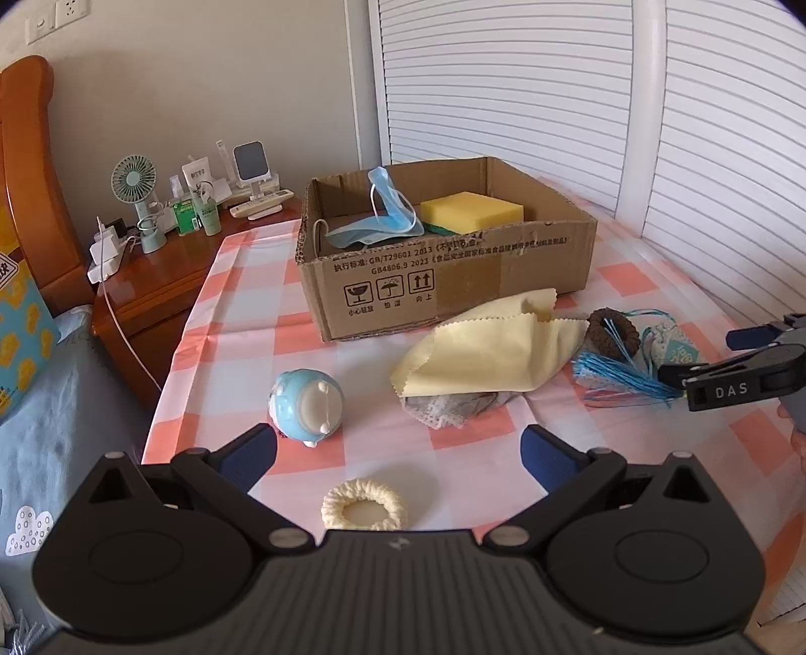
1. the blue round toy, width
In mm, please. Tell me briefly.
Approximately 46 mm.
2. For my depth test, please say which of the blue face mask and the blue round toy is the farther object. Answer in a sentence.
The blue face mask sits farther back.
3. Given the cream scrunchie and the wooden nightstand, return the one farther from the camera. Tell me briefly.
The wooden nightstand, by depth.
